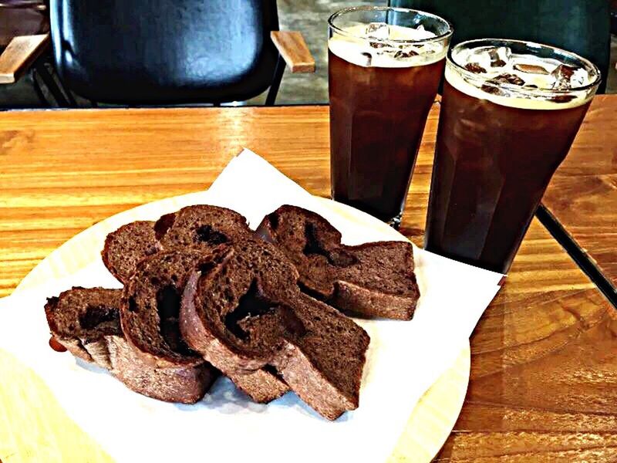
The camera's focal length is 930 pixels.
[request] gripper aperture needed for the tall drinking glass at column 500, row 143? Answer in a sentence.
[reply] For the tall drinking glass at column 500, row 143, the width is 7.5 cm.
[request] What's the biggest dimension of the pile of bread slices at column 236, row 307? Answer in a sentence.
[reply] Judging from the image, the pile of bread slices at column 236, row 307 is about 20.3 cm long.
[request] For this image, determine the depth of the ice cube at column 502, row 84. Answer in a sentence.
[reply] From the viewpoint of this photo, the ice cube at column 502, row 84 is 51.9 cm away.
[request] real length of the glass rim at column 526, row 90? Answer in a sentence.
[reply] The longest side of the glass rim at column 526, row 90 is approximately 9.0 cm.
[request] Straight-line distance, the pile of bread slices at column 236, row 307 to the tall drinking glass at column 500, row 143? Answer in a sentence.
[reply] The segment joining the pile of bread slices at column 236, row 307 and the tall drinking glass at column 500, row 143 has a length of 18.0 cm.
